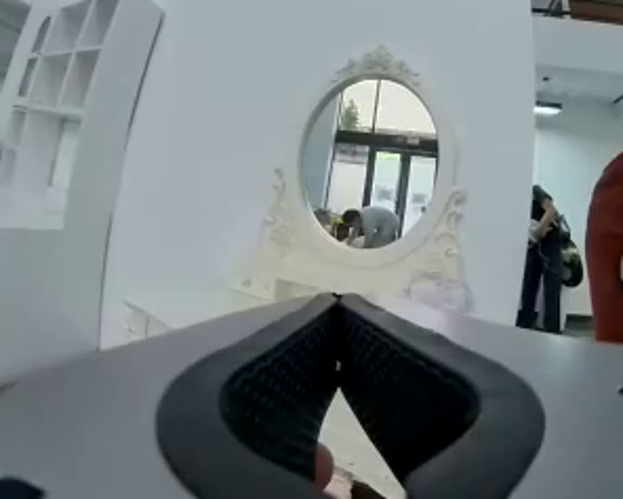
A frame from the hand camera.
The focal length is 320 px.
What's the distance to the surface at (165, 26) from the camera position? No need to be exact. -> 1.2 m
Work out how much farther the surface at (93, 241) lies from the camera than the surface at (78, 112) does. No need to be exact. -> 0.2 m
For this image, determine the depth of the surface at (74, 262). No need to be exact. -> 1.3 m
